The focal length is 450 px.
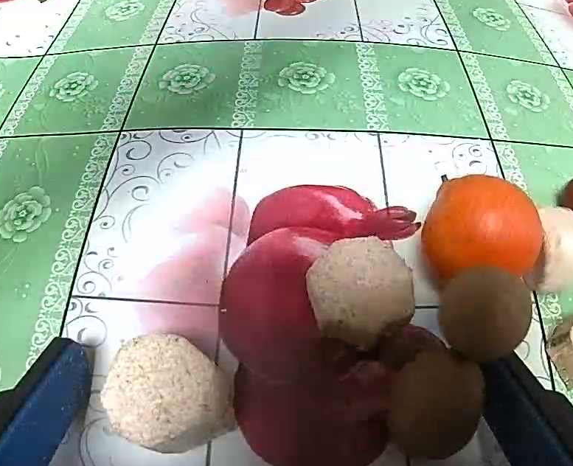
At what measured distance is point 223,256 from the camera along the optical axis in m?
0.13

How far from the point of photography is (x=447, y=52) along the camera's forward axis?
19.0 centimetres

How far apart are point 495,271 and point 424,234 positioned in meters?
0.03

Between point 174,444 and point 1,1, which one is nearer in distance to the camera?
point 174,444

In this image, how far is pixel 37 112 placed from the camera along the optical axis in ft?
0.55

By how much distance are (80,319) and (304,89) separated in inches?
4.59

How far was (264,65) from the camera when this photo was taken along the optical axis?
0.590ft

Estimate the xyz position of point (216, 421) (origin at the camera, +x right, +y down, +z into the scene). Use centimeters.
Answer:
(-1.5, 4.2, 9.5)

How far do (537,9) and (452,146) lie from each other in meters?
0.16

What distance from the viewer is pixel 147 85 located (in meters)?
0.17

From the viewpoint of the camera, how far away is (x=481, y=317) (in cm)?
9.2

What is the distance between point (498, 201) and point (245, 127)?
92 millimetres

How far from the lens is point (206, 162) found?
150 mm

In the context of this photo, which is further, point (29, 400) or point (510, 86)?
point (510, 86)

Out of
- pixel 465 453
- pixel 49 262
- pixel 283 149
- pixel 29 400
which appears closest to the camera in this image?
pixel 29 400

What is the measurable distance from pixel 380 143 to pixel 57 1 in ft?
0.67

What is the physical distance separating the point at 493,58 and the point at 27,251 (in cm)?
21.2

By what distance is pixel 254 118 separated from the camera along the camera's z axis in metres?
0.16

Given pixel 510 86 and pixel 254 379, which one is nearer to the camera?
pixel 254 379

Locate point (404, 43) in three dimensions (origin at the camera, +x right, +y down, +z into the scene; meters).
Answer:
(0.055, -0.086, 0.192)

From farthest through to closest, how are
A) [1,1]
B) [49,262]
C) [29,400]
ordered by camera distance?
[1,1] > [49,262] > [29,400]

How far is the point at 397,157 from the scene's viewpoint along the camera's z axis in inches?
6.02

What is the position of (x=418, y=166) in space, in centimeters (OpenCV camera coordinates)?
(4.6, -2.3, 15.1)
